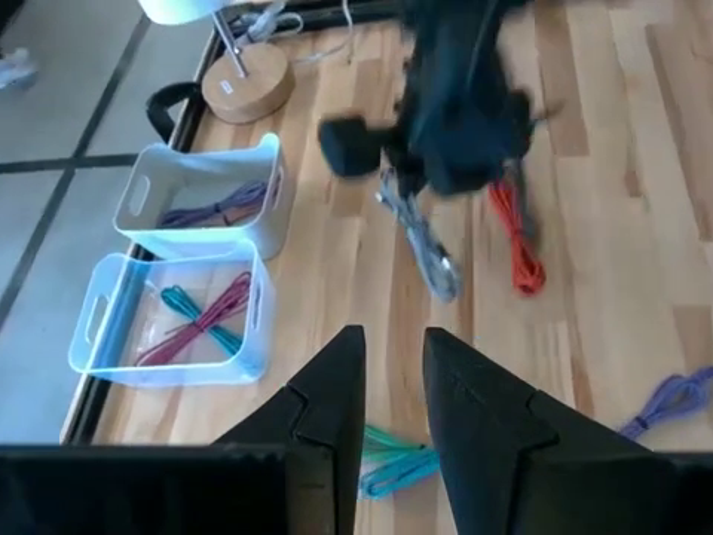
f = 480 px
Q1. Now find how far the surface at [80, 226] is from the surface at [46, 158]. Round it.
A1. 2 ft

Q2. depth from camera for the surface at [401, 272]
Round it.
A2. 2 ft

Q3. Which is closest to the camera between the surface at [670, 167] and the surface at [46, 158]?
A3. The surface at [670, 167]

